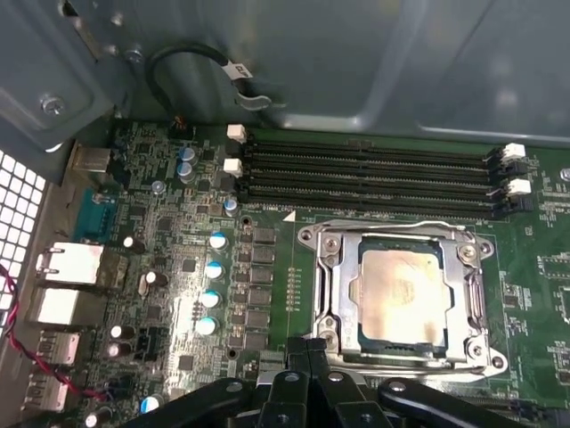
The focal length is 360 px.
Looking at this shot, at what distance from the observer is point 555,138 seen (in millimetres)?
197

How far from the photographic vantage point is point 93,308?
0.160m

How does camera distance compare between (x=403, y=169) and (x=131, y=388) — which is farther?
(x=403, y=169)

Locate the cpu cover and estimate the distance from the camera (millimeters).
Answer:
[403,242], 181 millimeters

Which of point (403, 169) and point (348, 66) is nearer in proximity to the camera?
point (348, 66)

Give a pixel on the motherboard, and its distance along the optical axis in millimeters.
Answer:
(179, 268), 179 millimeters

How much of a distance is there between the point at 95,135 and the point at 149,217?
5.1 centimetres

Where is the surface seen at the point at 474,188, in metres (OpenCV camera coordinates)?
(0.104, -0.016, 0.191)

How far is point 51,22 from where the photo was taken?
113 mm

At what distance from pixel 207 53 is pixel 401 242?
0.129 m

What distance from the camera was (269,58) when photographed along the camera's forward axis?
159mm

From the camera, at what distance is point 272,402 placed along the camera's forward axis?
0.095 m

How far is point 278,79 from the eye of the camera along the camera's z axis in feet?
0.567

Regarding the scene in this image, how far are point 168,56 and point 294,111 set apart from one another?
0.233ft

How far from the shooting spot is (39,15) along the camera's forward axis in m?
0.108

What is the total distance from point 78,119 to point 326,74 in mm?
111

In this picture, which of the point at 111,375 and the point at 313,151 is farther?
the point at 313,151

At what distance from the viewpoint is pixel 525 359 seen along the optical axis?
168mm

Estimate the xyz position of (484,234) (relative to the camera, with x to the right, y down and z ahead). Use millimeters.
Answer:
(107, 9, 187)
